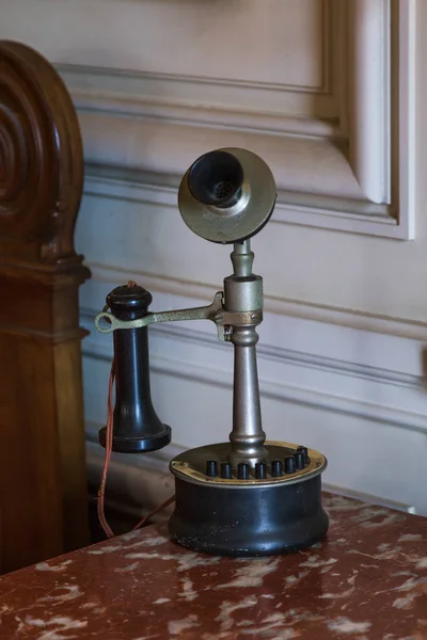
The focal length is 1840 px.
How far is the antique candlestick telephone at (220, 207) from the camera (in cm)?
144.2
